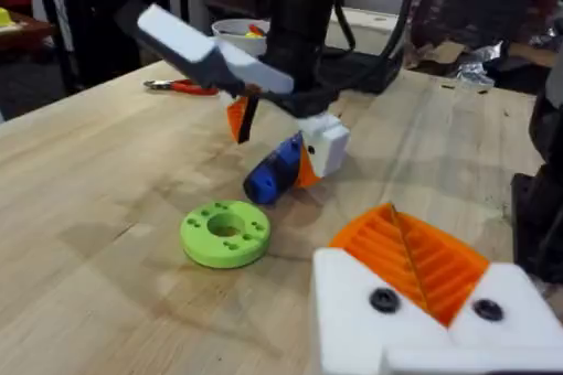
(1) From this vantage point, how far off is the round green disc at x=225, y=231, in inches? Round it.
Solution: 16
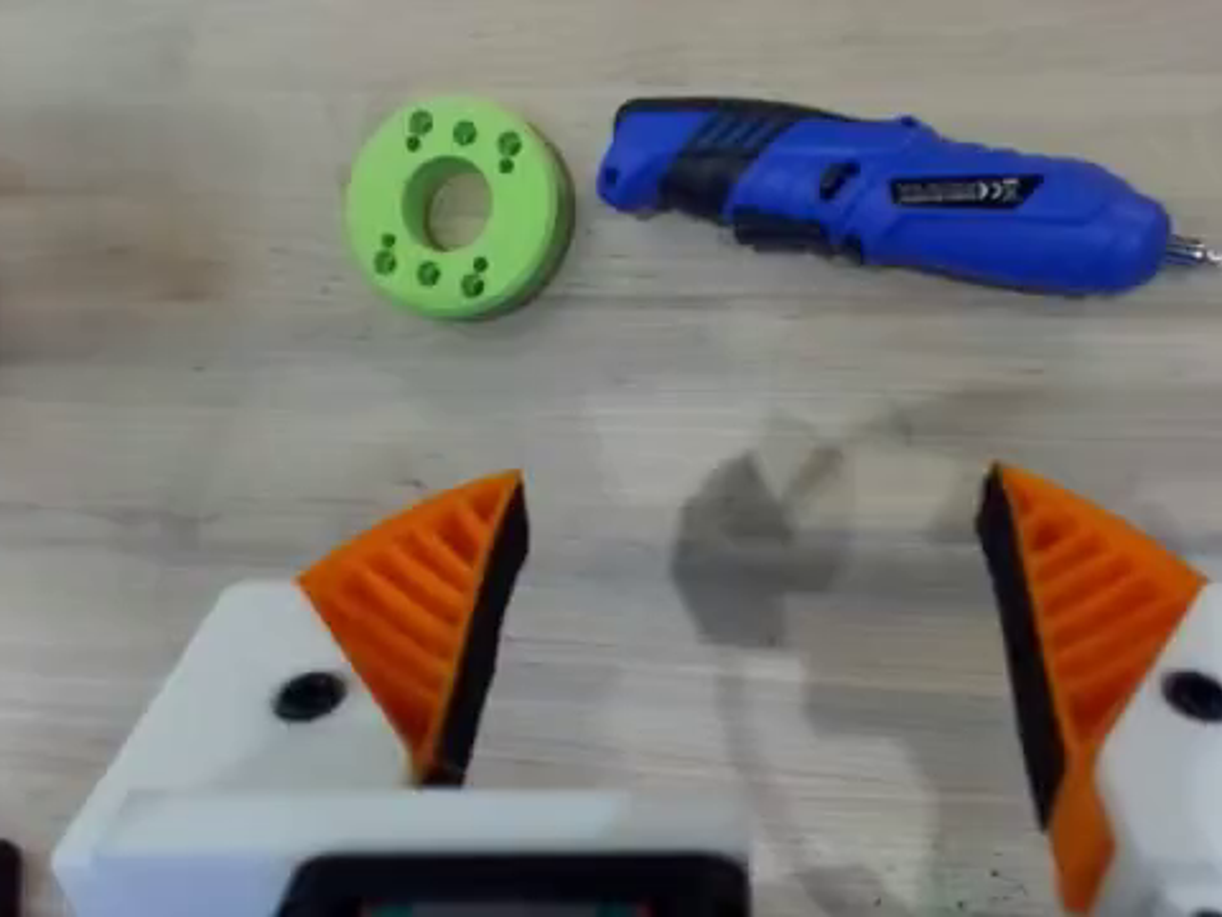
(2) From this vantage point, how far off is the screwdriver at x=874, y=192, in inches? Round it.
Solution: 13
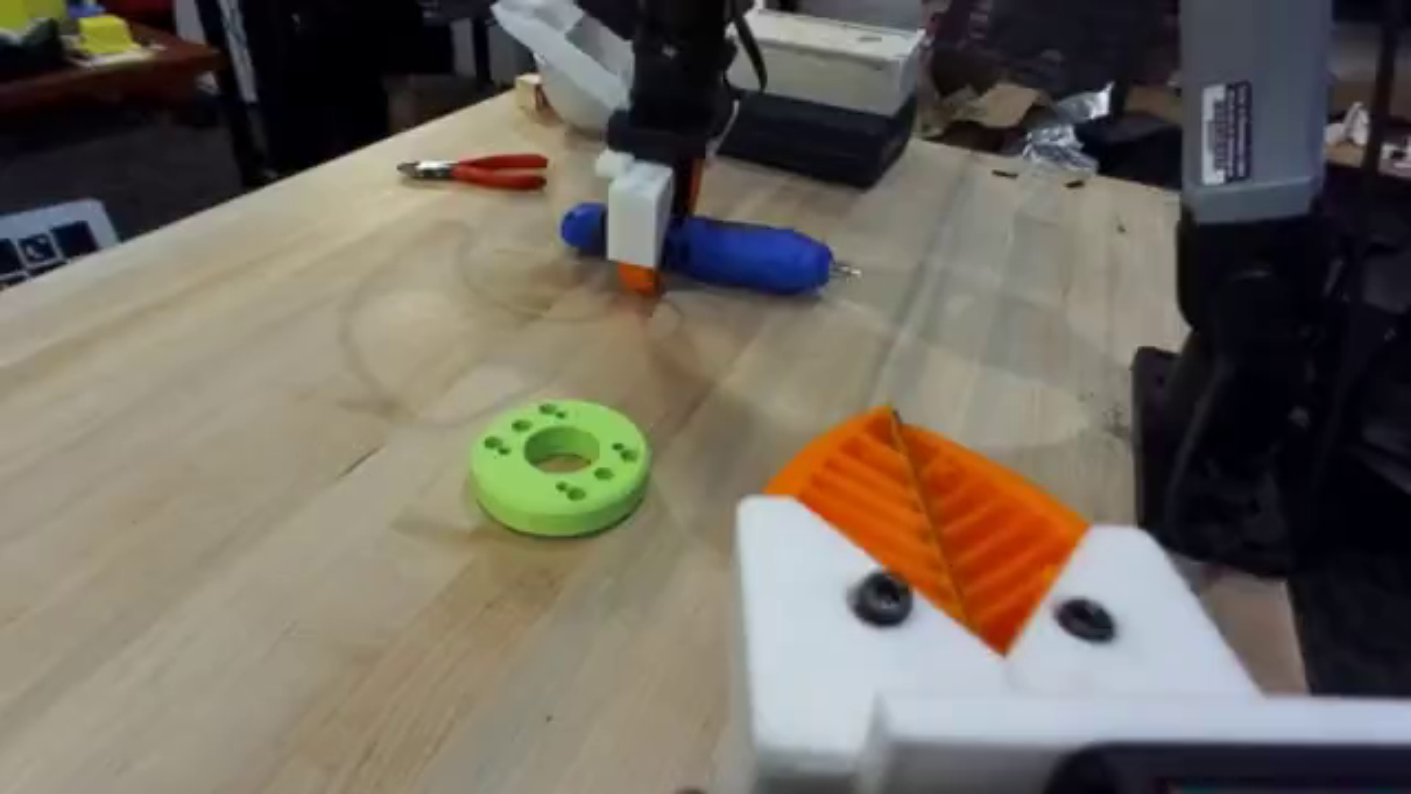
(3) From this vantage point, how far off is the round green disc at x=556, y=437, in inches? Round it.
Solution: 16
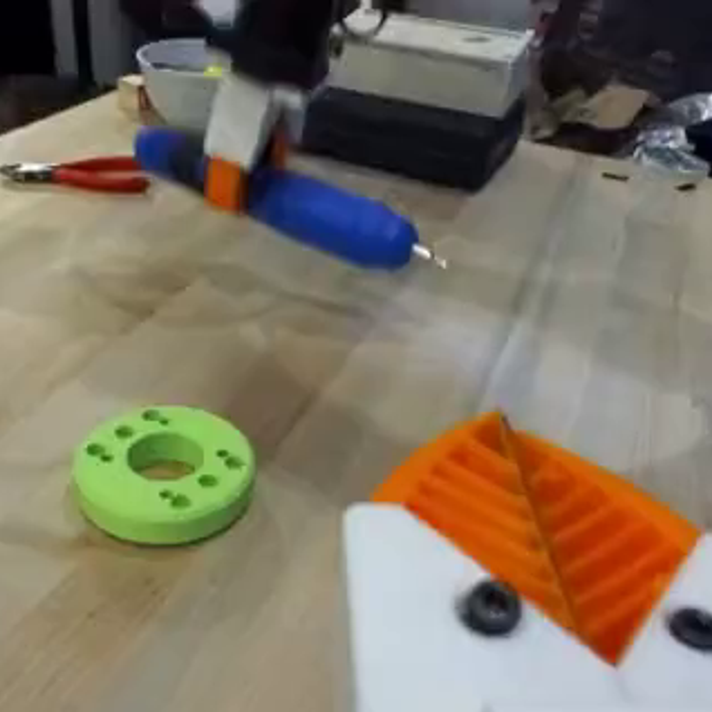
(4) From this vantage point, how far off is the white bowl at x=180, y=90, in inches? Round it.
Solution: 31
